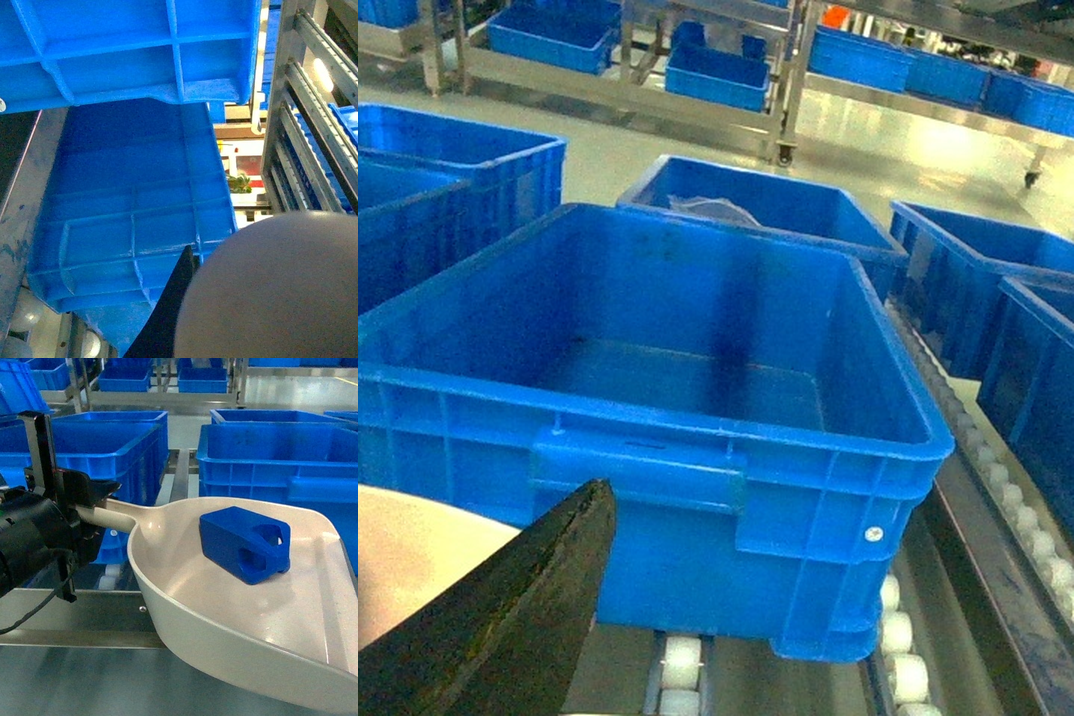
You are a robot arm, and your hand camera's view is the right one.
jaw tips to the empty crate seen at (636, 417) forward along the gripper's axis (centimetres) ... 15.7
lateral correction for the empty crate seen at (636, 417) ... left
